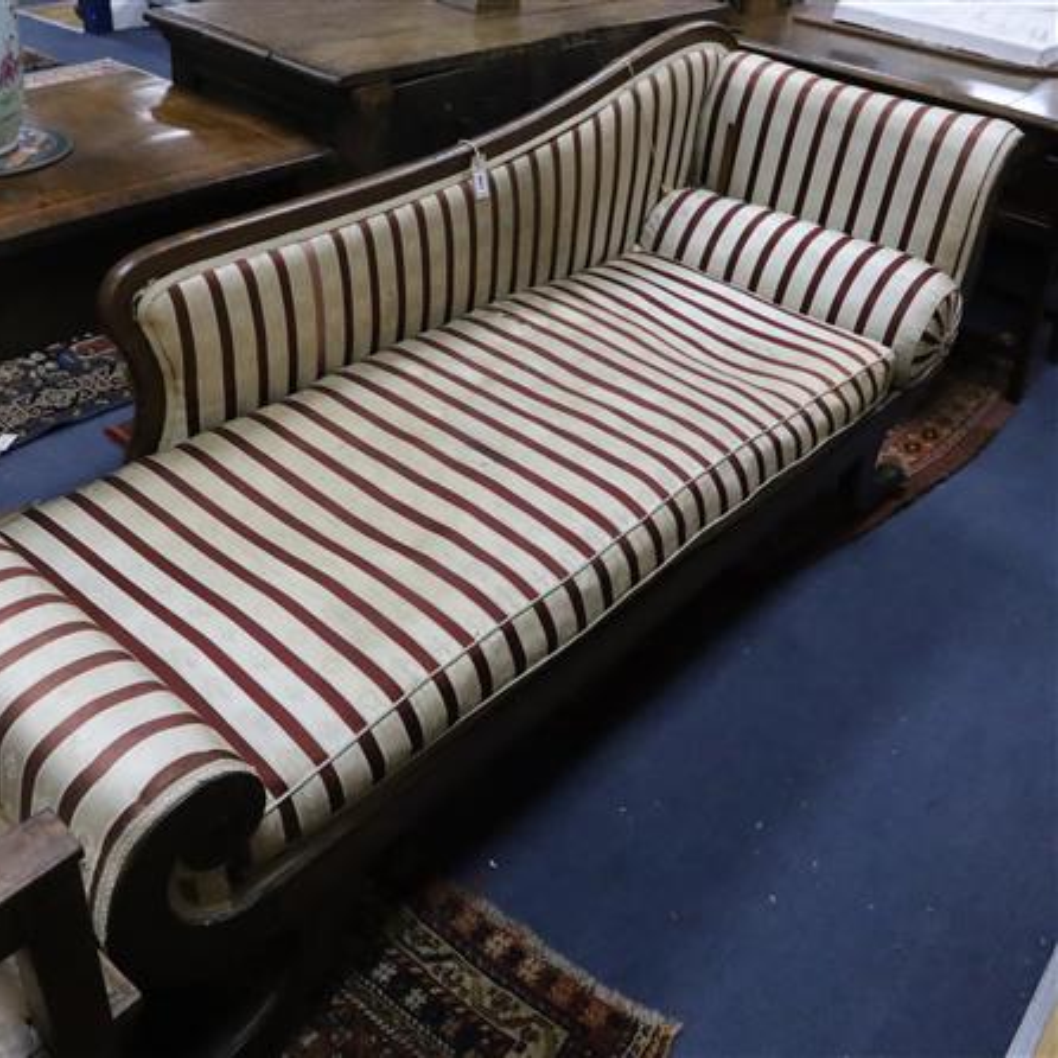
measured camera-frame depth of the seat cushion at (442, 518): 2.26 m.
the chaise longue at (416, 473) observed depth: 2.34 m.
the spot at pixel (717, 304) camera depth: 2.84 m.
